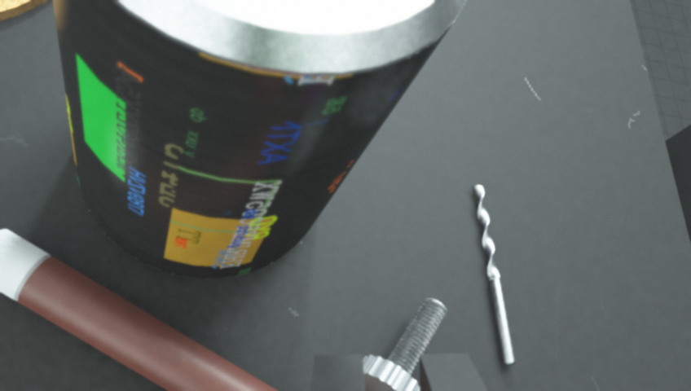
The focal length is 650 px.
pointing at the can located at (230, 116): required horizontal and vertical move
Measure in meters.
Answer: Just 0.029 m left and 0.059 m up.
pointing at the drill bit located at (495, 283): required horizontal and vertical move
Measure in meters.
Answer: Just 0.038 m right and 0.007 m up.
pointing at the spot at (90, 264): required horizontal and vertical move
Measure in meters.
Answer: Just 0.080 m left and 0.020 m up.
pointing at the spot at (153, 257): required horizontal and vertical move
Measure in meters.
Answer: Just 0.061 m left and 0.023 m up.
